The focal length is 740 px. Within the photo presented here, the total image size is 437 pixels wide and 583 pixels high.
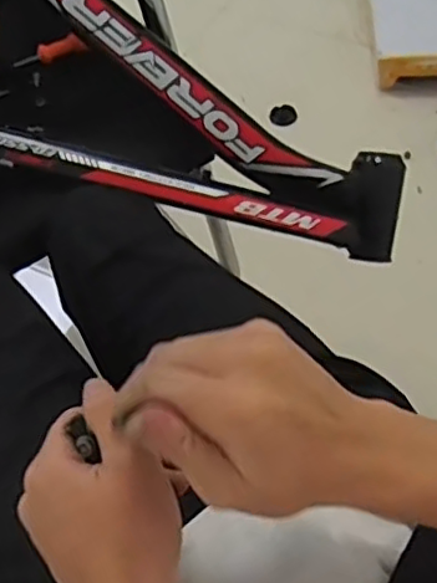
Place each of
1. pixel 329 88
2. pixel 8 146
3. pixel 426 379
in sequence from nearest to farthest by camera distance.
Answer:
1. pixel 8 146
2. pixel 426 379
3. pixel 329 88

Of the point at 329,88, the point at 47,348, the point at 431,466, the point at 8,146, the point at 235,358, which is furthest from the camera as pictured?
the point at 329,88

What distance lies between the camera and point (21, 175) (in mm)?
767

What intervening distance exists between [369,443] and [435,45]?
4.259 ft

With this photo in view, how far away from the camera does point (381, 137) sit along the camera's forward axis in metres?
1.381

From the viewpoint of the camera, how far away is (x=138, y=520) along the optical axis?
366 mm

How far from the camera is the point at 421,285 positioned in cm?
121.3

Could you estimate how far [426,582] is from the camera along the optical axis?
0.375 m

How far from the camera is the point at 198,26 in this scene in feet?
5.556

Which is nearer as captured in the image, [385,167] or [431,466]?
[431,466]

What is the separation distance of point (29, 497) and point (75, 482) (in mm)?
32

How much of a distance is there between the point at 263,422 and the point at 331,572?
0.132 metres

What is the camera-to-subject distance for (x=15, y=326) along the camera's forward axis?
0.599 m

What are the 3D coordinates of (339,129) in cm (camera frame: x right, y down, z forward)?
(23.5, -31.5, 141.5)

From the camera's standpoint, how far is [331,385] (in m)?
0.353

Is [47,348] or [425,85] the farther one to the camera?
[425,85]

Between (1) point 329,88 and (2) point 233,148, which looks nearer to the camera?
(2) point 233,148

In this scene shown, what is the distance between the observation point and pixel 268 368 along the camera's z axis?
0.309 meters

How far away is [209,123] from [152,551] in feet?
1.677

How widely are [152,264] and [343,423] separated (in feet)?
1.019

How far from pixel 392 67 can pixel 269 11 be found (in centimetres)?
38.0

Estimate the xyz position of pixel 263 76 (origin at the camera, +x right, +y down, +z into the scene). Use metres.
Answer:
(0.091, -0.439, 1.476)

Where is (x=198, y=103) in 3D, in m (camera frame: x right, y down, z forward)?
(-0.021, -0.199, 0.772)
